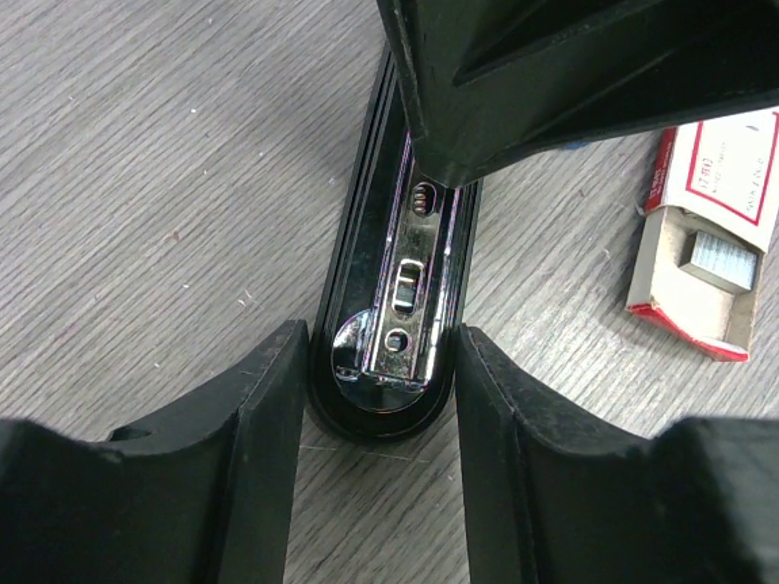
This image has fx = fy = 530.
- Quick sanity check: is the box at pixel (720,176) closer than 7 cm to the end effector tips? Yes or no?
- no
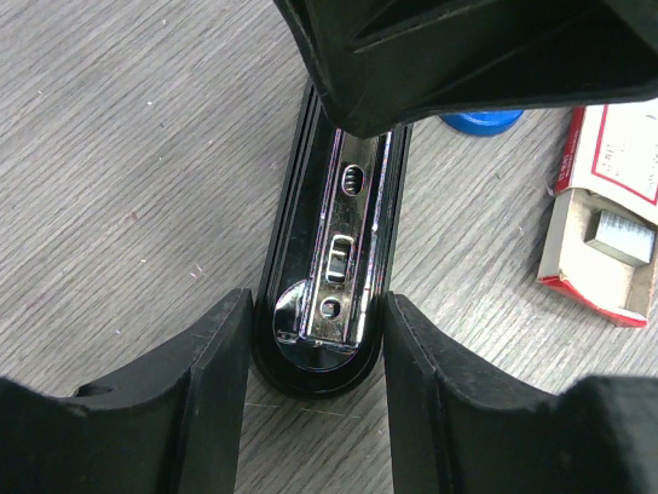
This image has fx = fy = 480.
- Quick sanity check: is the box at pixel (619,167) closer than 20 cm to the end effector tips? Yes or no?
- yes
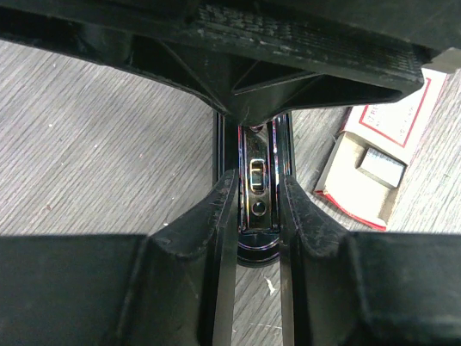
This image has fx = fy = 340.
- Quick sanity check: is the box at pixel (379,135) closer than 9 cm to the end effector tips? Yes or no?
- yes
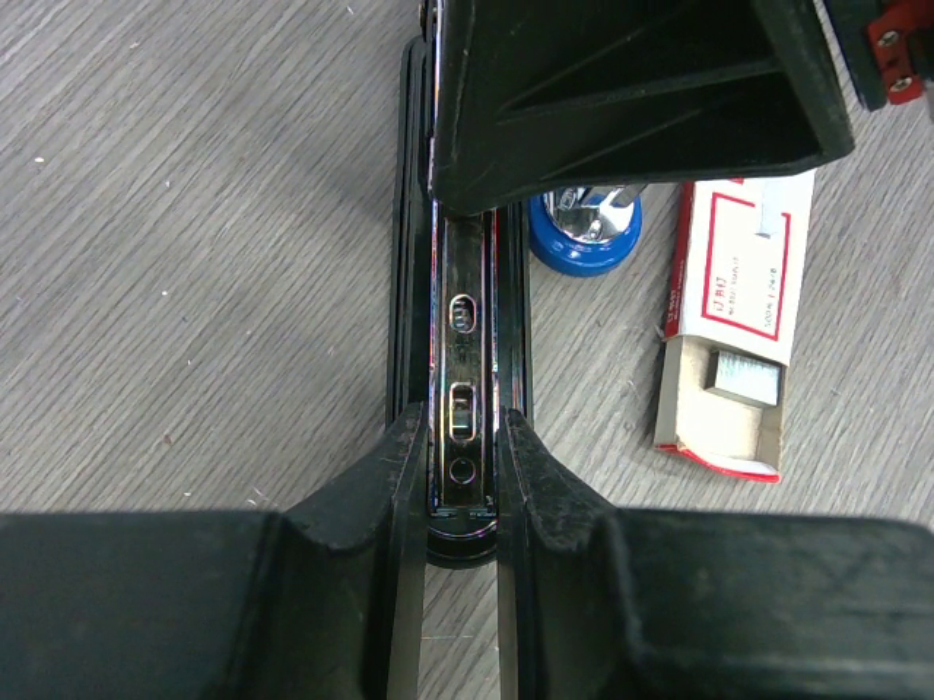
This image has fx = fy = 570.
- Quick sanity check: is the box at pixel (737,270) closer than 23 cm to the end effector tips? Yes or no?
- yes
